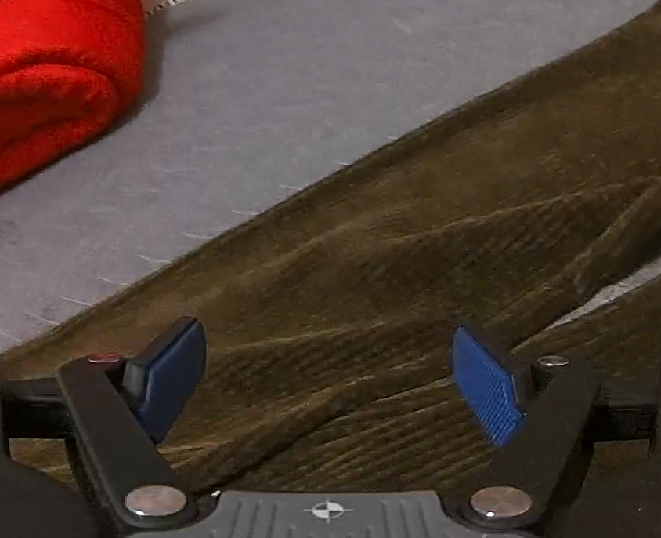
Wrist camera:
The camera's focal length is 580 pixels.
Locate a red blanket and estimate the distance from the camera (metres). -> (7, 107), 0.78 m
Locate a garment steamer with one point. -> not visible
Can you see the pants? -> yep
